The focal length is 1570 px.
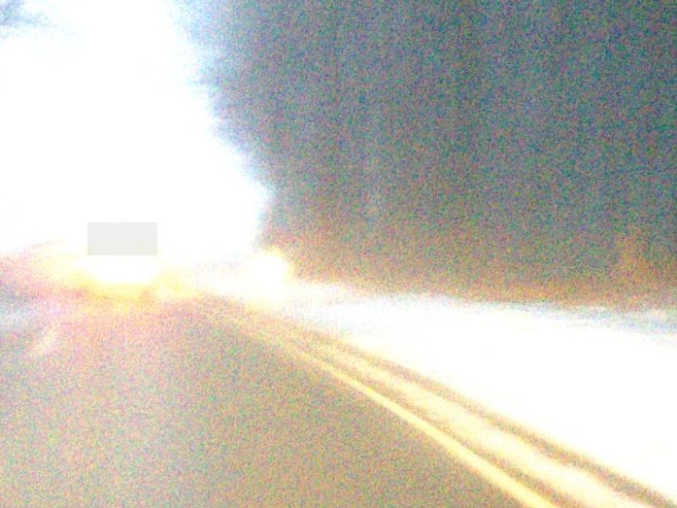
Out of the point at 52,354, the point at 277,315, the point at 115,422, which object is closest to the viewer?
the point at 115,422

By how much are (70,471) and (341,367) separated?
744 centimetres

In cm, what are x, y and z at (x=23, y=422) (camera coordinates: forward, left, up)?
(1161, 234, -119)

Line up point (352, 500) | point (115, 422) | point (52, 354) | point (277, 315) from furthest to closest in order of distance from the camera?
1. point (277, 315)
2. point (52, 354)
3. point (115, 422)
4. point (352, 500)

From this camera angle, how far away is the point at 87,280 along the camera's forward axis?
97.3 feet

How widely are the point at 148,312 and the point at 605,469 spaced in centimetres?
2054

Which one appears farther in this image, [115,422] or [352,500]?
[115,422]

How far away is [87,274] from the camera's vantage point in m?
29.7

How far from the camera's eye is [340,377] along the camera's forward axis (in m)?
16.4

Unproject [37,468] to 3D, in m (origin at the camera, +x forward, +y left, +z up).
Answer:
(9.51, 1.83, -1.24)

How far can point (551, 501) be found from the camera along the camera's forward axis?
8900mm

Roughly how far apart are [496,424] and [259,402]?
2057 mm

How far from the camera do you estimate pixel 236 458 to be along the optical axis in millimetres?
10342

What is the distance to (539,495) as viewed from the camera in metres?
9.26

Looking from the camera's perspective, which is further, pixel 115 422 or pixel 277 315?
pixel 277 315

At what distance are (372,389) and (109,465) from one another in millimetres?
5265

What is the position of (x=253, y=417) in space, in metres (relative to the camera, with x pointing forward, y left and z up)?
(12.31, 0.68, -1.21)

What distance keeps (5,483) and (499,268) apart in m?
24.8

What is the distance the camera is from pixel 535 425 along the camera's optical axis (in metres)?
12.0

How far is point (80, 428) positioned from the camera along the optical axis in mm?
11367

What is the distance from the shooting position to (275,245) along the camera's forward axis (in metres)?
27.9

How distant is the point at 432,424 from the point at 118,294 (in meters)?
18.0
